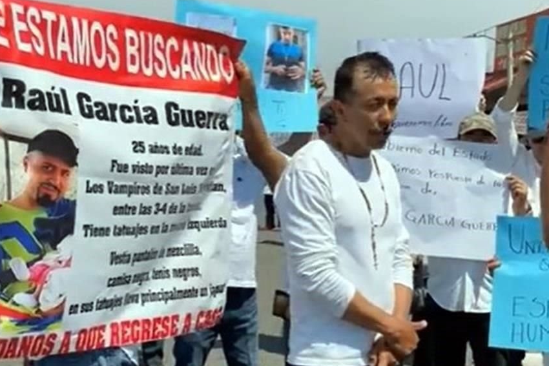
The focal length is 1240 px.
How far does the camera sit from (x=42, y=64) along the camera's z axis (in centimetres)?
325

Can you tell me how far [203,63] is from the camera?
12.5 ft

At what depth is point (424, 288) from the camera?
6685 millimetres

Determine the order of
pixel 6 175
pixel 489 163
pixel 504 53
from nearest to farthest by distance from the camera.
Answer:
pixel 6 175 < pixel 489 163 < pixel 504 53

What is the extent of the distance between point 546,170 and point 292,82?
3.04 meters

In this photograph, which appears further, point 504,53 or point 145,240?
point 504,53

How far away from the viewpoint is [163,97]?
3628 millimetres

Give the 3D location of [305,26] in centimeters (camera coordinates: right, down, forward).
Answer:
(14, -70, 554)

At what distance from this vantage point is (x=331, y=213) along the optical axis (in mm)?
3643

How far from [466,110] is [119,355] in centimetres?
282

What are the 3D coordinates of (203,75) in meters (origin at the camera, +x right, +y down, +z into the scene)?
(-0.22, -0.33, 3.80)

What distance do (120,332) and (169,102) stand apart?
2.25 ft

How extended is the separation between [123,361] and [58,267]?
0.53m

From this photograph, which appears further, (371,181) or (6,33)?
(371,181)

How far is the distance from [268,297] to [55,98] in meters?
9.55

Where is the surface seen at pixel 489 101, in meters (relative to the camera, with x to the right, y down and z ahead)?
(2.87, -1.09, 16.54)

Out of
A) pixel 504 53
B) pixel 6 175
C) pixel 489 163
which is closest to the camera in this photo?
pixel 6 175

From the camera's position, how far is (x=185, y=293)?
3793 millimetres

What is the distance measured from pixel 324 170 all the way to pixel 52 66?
34.4 inches

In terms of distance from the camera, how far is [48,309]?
331 cm

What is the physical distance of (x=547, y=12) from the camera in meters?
6.00

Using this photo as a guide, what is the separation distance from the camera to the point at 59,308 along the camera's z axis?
3340 millimetres

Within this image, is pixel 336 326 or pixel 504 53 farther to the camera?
pixel 504 53
